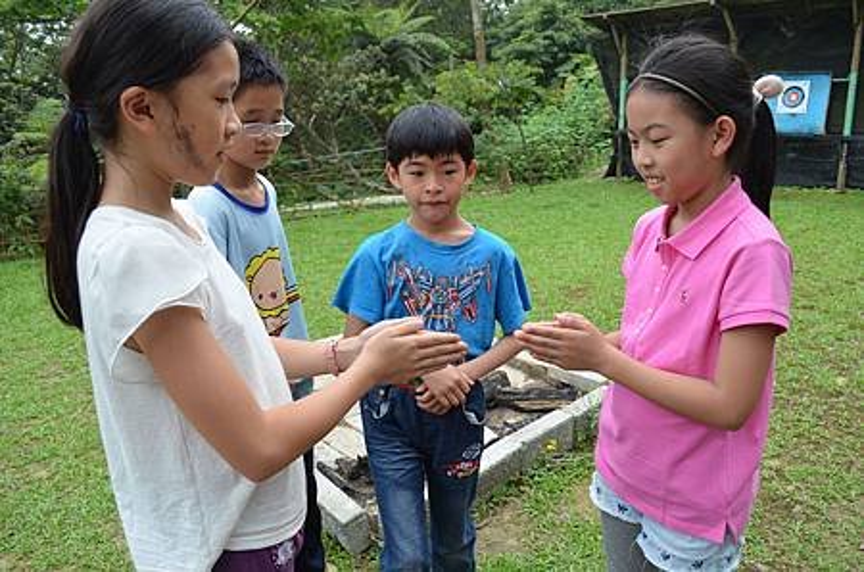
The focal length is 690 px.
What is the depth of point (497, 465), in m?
3.095
